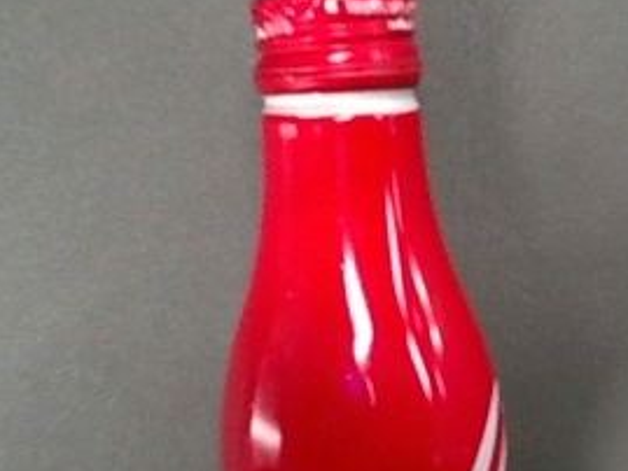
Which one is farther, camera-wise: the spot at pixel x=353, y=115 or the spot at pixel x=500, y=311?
the spot at pixel x=500, y=311
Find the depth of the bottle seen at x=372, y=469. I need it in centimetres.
approx. 13.8 cm
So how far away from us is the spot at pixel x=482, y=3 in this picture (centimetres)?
approx. 17.4 cm
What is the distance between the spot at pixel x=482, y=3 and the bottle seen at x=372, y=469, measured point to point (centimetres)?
approx. 9.2 cm
